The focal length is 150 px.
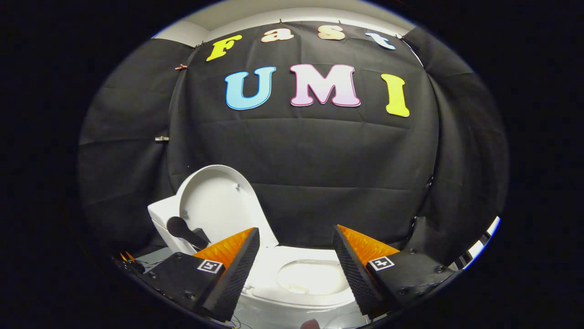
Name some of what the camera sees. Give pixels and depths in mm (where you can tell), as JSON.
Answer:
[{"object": "tank", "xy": [160, 218]}, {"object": "bowl", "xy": [312, 276], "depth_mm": 466}, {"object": "black cloth wall", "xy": [319, 173], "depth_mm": 758}, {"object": "seat", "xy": [273, 263]}, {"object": "white toilet", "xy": [292, 278], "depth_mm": 450}]

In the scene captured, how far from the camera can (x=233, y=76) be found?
0.706 metres

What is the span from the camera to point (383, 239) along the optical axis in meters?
0.791

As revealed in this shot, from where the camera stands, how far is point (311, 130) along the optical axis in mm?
722

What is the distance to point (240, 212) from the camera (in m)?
0.477

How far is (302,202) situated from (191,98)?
3.686 feet

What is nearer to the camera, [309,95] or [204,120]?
[309,95]

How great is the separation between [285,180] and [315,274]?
0.555 meters

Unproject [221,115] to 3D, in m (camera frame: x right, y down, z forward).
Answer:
(-0.450, -0.380, 0.763)

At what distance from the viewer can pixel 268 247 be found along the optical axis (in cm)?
55.6

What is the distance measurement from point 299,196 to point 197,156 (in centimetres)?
72.8

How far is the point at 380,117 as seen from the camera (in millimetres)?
656

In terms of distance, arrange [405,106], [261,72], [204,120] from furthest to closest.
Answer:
[204,120] > [261,72] > [405,106]

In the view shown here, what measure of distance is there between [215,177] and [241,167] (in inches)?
16.59

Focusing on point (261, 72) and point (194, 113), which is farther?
point (194, 113)

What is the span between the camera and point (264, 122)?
0.743 metres

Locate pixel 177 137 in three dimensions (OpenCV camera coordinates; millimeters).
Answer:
(-872, -277, 824)

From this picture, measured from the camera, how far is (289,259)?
495 mm
